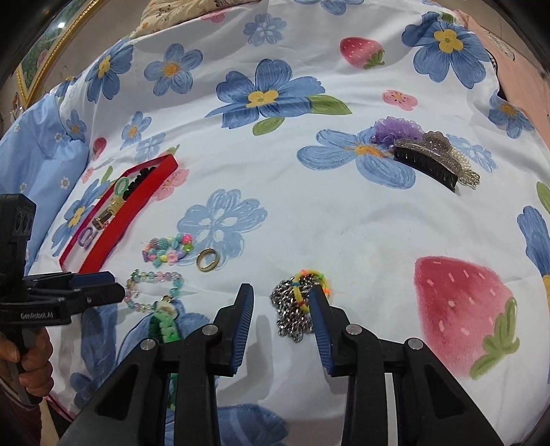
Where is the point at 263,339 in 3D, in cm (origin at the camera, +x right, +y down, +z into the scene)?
(-1.1, 7.2, 13.4)

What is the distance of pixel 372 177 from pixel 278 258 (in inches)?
5.00

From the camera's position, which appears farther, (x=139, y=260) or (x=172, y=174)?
(x=172, y=174)

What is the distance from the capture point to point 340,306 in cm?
13.4

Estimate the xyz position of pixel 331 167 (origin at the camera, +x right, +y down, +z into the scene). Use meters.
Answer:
(0.058, -0.076, 0.223)

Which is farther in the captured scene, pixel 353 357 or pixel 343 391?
pixel 343 391

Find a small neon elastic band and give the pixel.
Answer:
(311, 280)

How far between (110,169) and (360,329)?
0.726 m

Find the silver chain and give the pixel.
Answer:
(292, 314)

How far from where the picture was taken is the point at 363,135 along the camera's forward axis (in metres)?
0.275

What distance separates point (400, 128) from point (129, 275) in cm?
38.5

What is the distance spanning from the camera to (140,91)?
42.2 centimetres

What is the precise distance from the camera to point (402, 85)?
33.4cm

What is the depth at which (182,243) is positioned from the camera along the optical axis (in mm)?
214

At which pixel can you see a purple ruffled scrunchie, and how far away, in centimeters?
(395, 129), 22.4 centimeters

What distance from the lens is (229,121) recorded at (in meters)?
0.390

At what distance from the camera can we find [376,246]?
15.7cm

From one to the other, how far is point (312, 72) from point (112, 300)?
1.900 ft

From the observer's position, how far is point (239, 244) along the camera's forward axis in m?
0.195
